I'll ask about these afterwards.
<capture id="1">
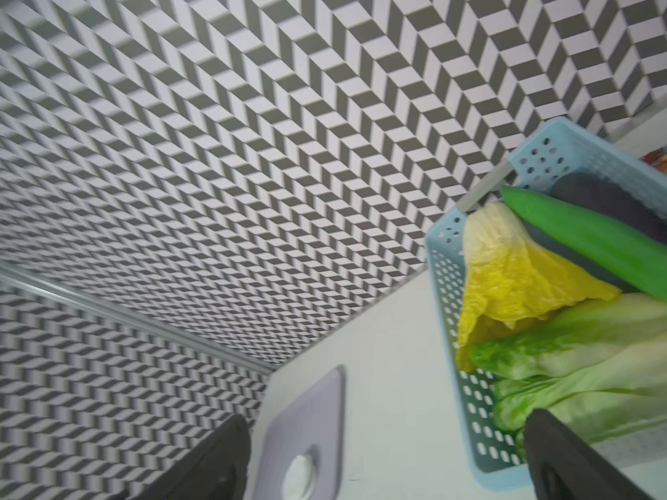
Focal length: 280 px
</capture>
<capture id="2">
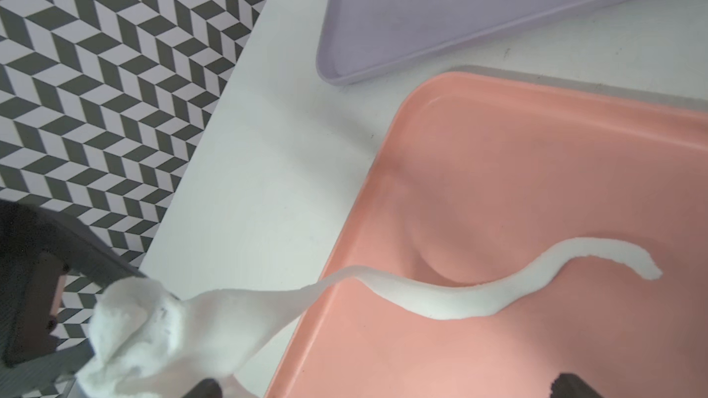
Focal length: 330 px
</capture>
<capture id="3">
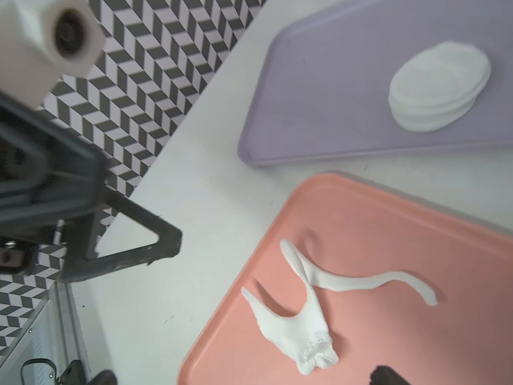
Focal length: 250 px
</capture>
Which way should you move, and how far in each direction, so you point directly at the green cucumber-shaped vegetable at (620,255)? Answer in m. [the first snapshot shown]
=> 0.173 meters right and 0.005 meters up, then it's aligned.
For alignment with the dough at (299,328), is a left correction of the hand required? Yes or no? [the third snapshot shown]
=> no
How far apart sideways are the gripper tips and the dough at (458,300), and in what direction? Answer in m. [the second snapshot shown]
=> Probably 0.049 meters right.
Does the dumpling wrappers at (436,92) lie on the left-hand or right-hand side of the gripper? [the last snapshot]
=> Right!
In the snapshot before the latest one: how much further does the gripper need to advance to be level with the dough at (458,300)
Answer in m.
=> Estimated 0.064 meters.
